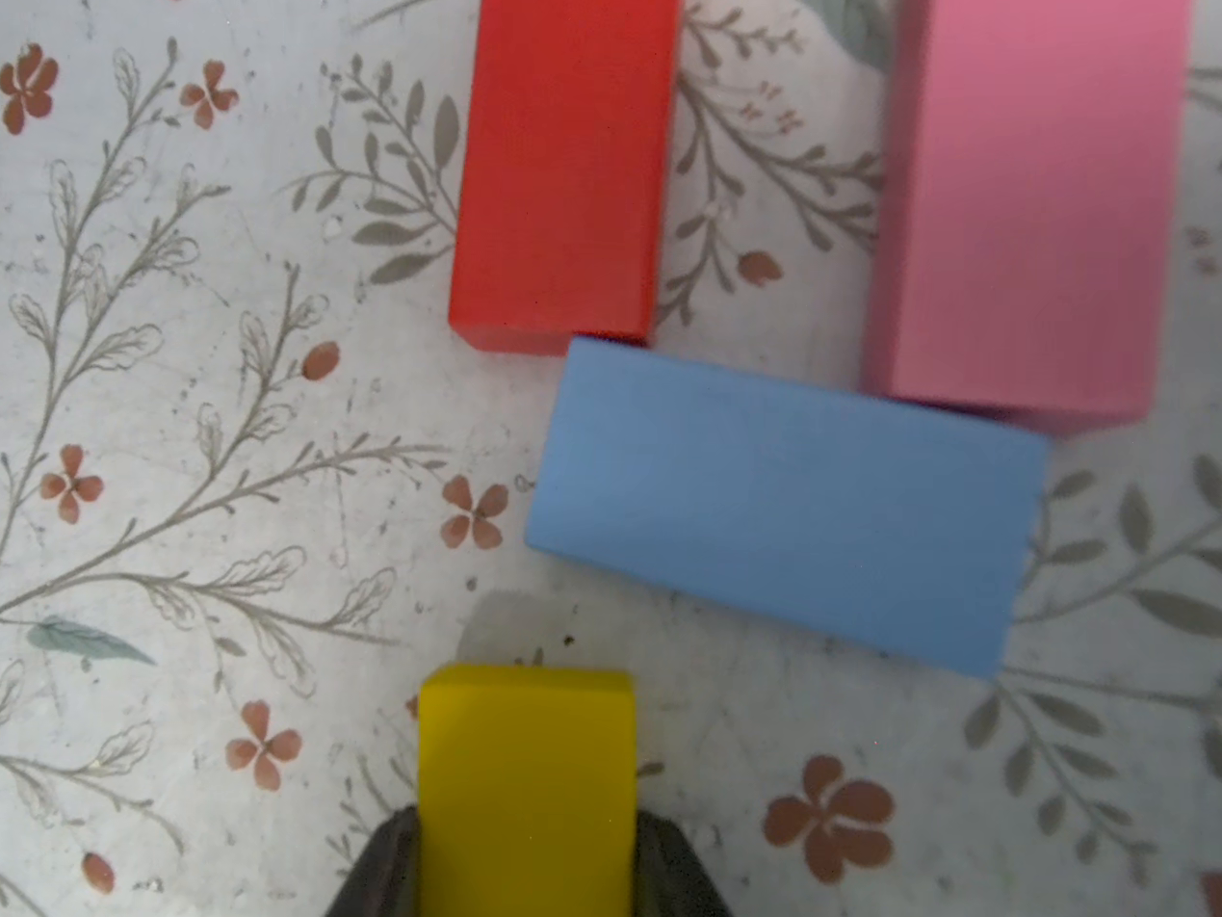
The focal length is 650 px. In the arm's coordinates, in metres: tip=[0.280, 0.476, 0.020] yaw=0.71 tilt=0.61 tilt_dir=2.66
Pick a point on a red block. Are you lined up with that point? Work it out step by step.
Red block: at (579, 6)
Spot straight below the gripper: (539, 856)
Offset right in the image ≈ 0.007 m
Offset up in the image ≈ 0.114 m
Image right, in the arm's axes = (cos(yaw), sin(yaw)) = (cos(0.71), sin(0.71)) = (0.758, 0.652)
Image up, in the arm's axes = (-sin(yaw), cos(yaw)) = (-0.652, 0.758)
Move = offset right · image right + offset up · image up = 0.007 · (0.758, 0.652) + 0.114 · (-0.652, 0.758) = (-0.069, 0.091) m
Target = tip + move = (0.280, 0.476) + (-0.069, 0.091) = (0.211, 0.567) m
Length of the move = √((-0.069)² + 0.091²) = 0.114 m
Lined up (within 0.02 m)? 0.114 ≥ 0.02, so no
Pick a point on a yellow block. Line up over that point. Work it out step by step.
Yellow block: at (528, 804)
Spot straight below the gripper: (539, 856)
Offset right in the image ≈ 0.001 m
Offset up in the image ≈ 0.011 m
Image right, in the arm's axes = (cos(yaw), sin(yaw)) = (cos(0.71), sin(0.71)) = (0.758, 0.652)
Image up, in the arm's axes = (-sin(yaw), cos(yaw)) = (-0.652, 0.758)
Move = offset right · image right + offset up · image up = 0.001 · (0.758, 0.652) + 0.011 · (-0.652, 0.758) = (-0.006, 0.009) m
Target = tip + move = (0.280, 0.476) + (-0.006, 0.009) = (0.274, 0.485) m
Length of the move = √((-0.006)² + 0.009²) = 0.011 m
Lined up before the move (within 0.02 m)? 0.011 < 0.02, so yes
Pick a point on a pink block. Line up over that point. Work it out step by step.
Pink block: at (1048, 10)
Spot straight below the gripper: (539, 856)
Offset right in the image ≈ 0.065 m
Offset up in the image ≈ 0.103 m
Image right, in the arm's axes = (cos(yaw), sin(yaw)) = (cos(0.71), sin(0.71)) = (0.758, 0.652)
Image up, in the arm's axes = (-sin(yaw), cos(yaw)) = (-0.652, 0.758)
Move = offset right · image right + offset up · image up = 0.065 · (0.758, 0.652) + 0.103 · (-0.652, 0.758) = (-0.018, 0.120) m
Target = tip + move = (0.280, 0.476) + (-0.018, 0.120) = (0.262, 0.596) m
Length of the move = √((-0.018)² + 0.120²) = 0.121 m
Lined up before the move (within 0.02 m)? 0.121 ≥ 0.02, so no
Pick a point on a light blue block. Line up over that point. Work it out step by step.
Light blue block: at (836, 511)
Spot straight below the gripper: (539, 856)
Offset right in the image ≈ 0.040 m
Offset up in the image ≈ 0.046 m
Image right, in the arm's axes = (cos(yaw), sin(yaw)) = (cos(0.71), sin(0.71)) = (0.758, 0.652)
Image up, in the arm's axes = (-sin(yaw), cos(yaw)) = (-0.652, 0.758)
Move = offset right · image right + offset up · image up = 0.040 · (0.758, 0.652) + 0.046 · (-0.652, 0.758) = (0.000, 0.061) m
Target = tip + move = (0.280, 0.476) + (0.000, 0.061) = (0.280, 0.537) m
Length of the move = √(0.000² + 0.061²) = 0.061 m
Lined up before the move (within 0.02 m)? 0.061 ≥ 0.02, so no
